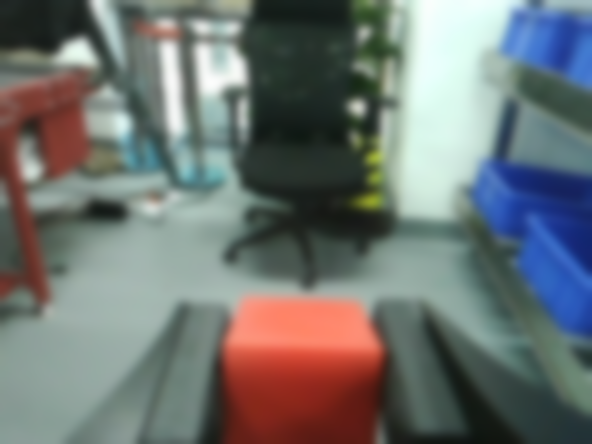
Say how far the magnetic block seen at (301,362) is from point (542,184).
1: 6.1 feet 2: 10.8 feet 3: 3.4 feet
1
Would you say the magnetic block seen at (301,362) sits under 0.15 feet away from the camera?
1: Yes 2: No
2
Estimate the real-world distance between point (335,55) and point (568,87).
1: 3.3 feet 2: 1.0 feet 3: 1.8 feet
1
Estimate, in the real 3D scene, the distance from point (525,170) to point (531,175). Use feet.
0.1 feet.
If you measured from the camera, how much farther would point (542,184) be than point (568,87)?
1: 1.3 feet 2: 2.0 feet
2
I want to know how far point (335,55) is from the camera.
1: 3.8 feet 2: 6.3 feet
2
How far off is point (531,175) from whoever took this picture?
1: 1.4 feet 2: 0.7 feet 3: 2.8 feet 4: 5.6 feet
4
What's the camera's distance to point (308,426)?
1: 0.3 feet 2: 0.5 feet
1
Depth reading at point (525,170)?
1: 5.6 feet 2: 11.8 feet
1
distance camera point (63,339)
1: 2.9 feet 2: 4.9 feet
2
